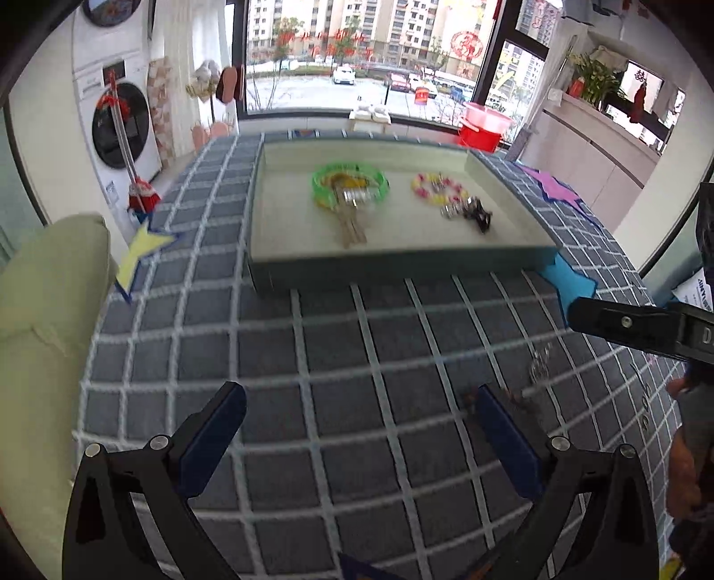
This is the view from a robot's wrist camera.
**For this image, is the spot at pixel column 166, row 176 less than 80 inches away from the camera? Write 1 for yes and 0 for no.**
1

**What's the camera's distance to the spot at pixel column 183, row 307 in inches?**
7

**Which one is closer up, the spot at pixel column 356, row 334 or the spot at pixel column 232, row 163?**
spot at pixel column 356, row 334

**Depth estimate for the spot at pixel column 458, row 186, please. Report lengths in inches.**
12

